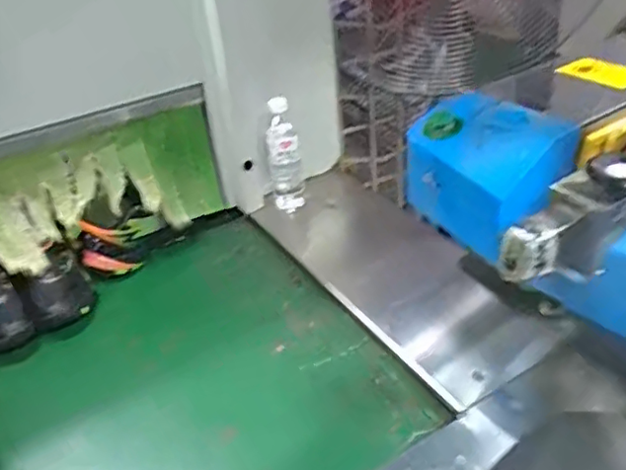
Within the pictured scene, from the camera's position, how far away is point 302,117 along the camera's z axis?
1.158 m

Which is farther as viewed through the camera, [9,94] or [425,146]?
[425,146]

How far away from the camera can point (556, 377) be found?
861 mm

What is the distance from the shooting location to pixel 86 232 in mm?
949

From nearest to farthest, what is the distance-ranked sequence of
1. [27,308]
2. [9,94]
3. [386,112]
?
[9,94]
[27,308]
[386,112]

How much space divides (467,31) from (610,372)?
94.9 cm

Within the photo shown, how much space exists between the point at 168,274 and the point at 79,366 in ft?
0.678

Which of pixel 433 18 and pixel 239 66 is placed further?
pixel 433 18

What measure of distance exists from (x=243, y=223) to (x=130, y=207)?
0.204m

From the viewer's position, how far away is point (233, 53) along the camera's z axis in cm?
94.0

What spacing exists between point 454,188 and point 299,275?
27.7 centimetres

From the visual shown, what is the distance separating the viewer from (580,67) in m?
0.974

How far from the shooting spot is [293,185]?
1.116 m

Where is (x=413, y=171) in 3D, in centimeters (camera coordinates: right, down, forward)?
(14.6, -9.3, 88.4)

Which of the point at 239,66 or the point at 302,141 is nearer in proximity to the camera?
the point at 239,66

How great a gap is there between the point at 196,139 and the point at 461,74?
854 mm

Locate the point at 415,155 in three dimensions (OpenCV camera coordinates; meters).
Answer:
(0.145, -0.113, 0.863)

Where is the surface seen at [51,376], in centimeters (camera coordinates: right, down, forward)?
(-37.2, 20.2, 86.5)

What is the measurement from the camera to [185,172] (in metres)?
1.017

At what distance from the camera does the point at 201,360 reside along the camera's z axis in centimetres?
88.7

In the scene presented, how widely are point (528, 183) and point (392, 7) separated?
2.922 ft

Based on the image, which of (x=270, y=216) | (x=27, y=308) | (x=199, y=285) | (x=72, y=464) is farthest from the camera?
(x=270, y=216)

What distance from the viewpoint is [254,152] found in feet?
3.428
